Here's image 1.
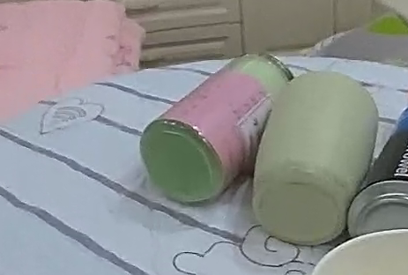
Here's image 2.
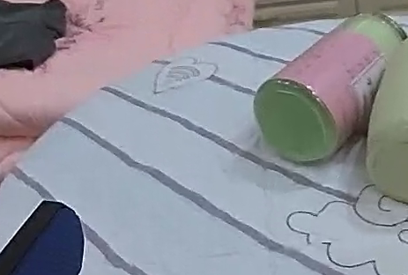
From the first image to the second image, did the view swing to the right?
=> No
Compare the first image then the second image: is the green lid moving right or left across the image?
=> Right
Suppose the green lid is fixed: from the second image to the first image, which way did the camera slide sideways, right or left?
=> Right
